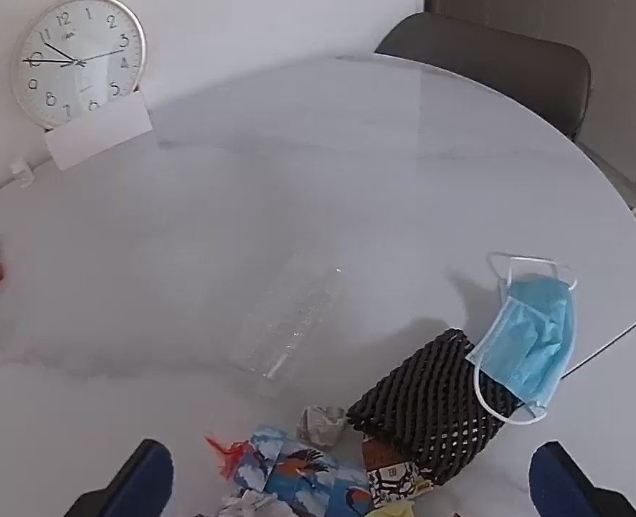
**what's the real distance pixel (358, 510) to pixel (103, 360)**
A string stretched from pixel (358, 510) to pixel (103, 360) would measure 305 mm.

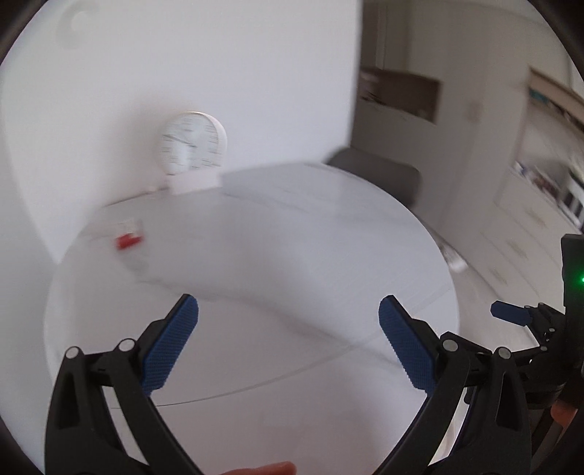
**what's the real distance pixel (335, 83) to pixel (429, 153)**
A string stretched from pixel (335, 83) to pixel (429, 153) would measure 1419 mm.

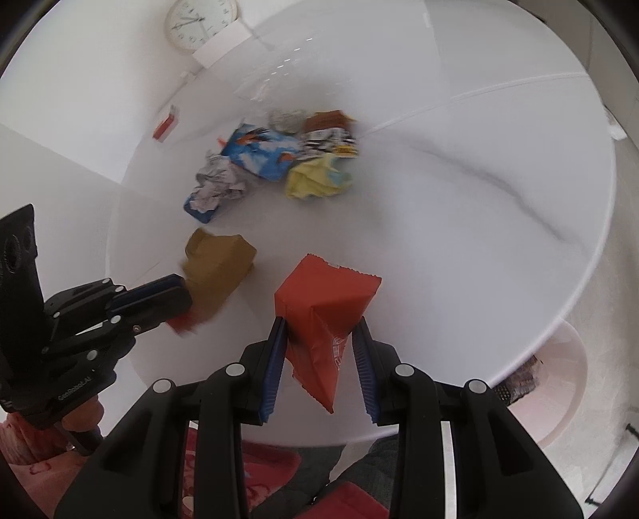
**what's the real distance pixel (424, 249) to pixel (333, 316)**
A string stretched from pixel (424, 249) to pixel (333, 316) would measure 93 mm.

